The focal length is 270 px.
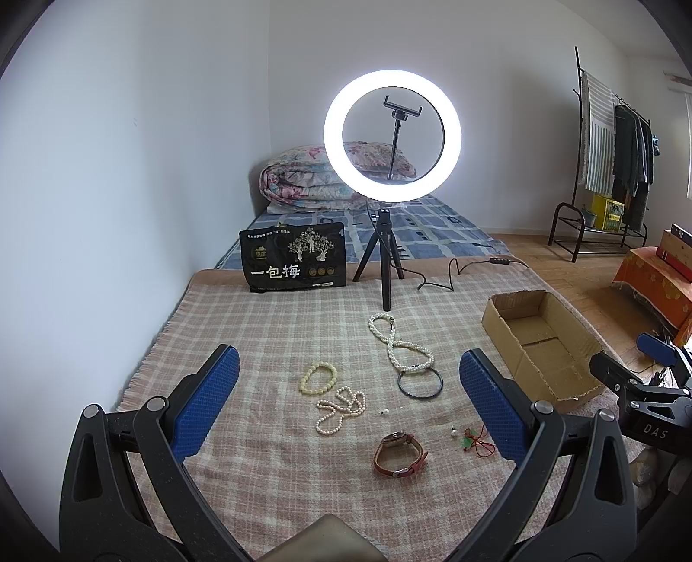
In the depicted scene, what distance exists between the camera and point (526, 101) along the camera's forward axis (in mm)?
1370

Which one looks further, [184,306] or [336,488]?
[184,306]

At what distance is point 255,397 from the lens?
1.127 ft

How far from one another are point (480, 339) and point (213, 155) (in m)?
0.900

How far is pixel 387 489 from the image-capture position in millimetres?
225

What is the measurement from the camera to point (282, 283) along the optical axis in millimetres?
597

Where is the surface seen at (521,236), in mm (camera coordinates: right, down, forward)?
(1451, -295, 1856)

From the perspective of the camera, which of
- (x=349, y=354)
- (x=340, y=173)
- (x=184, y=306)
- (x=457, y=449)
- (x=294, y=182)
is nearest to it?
(x=457, y=449)

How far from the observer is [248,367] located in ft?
1.302

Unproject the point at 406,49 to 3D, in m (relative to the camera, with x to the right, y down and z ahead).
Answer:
(0.390, -1.451, 1.247)

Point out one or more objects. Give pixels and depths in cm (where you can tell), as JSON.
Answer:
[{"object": "cream bead bracelet", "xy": [319, 377]}, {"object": "red-strapped watch", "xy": [400, 454], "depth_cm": 26.7}, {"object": "plaid blanket", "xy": [268, 329], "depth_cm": 48.6}, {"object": "thin pearl strand", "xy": [340, 409]}, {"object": "dark bangle", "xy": [421, 383]}, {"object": "lit ring light", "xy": [392, 136]}]

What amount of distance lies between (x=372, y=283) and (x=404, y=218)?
609mm

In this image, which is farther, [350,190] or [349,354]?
[350,190]

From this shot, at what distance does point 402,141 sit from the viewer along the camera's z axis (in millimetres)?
1569

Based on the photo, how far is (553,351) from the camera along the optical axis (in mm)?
374

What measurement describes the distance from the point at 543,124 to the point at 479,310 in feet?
6.631

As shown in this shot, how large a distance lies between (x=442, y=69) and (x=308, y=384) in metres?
1.917

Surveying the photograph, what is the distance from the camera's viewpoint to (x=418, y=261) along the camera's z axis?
72.4 centimetres
